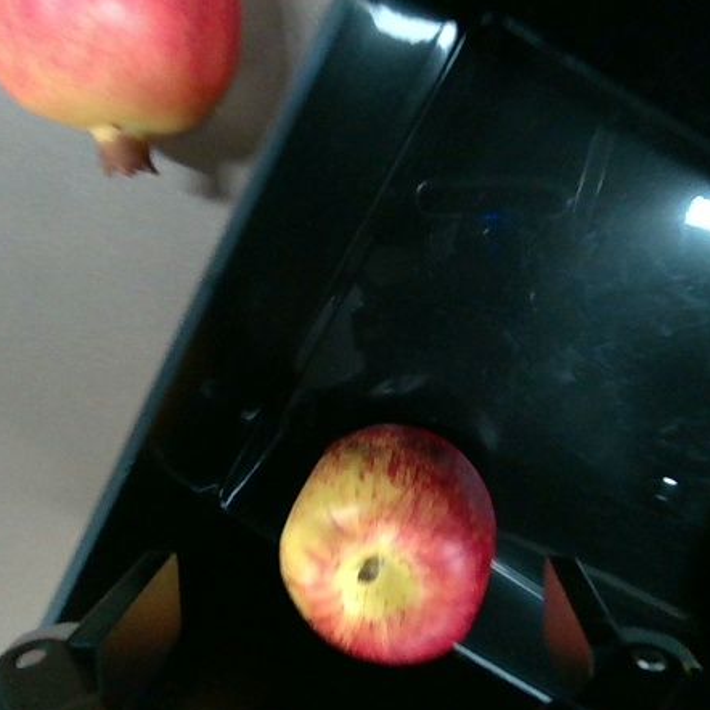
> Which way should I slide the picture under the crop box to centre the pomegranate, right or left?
right
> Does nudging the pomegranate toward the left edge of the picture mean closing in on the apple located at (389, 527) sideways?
no
